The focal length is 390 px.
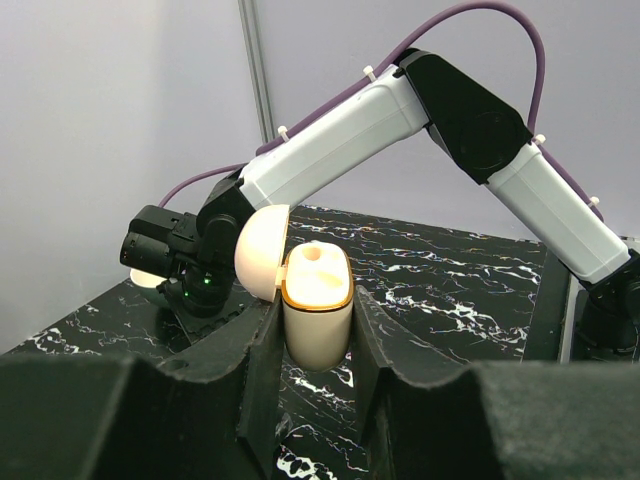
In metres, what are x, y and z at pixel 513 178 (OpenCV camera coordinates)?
(0.178, -0.060, 0.359)

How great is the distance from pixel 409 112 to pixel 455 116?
3.8 cm

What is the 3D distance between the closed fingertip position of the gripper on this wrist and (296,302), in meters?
0.036

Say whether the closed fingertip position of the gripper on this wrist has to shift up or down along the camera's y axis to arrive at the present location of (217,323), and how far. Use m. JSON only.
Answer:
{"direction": "down", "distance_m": 0.081}

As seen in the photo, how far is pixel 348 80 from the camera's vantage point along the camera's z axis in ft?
2.788

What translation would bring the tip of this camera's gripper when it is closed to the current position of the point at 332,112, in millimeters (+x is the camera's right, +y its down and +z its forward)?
(12, -137, 199)

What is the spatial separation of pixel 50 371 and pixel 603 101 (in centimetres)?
81.9

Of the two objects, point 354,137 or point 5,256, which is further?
point 5,256

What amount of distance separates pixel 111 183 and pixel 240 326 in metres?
0.732

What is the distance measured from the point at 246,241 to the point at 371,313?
42mm

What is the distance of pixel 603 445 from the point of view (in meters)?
0.030

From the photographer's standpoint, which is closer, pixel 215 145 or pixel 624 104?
pixel 624 104

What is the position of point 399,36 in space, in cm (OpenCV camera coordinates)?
(15.2, -40.3, 75.2)

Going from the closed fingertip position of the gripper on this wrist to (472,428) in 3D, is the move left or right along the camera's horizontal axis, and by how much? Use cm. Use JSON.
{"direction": "right", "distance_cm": 1.6}

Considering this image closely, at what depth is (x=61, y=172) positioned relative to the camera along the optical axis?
0.641m

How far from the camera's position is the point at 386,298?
639 mm

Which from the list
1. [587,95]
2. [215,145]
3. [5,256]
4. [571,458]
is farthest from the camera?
[215,145]

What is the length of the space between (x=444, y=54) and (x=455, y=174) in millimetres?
236

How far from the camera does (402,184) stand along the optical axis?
897 mm

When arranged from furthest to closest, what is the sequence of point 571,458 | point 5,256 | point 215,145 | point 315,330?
point 215,145 > point 5,256 > point 315,330 > point 571,458

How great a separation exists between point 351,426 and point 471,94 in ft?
1.205

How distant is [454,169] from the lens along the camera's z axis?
0.819m

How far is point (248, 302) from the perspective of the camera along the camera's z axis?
523 millimetres

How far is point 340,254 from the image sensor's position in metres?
0.134

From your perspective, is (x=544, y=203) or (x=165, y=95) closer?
(x=544, y=203)

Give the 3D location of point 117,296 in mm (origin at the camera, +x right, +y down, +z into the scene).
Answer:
(-382, 99, 726)

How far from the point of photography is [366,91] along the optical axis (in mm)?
334
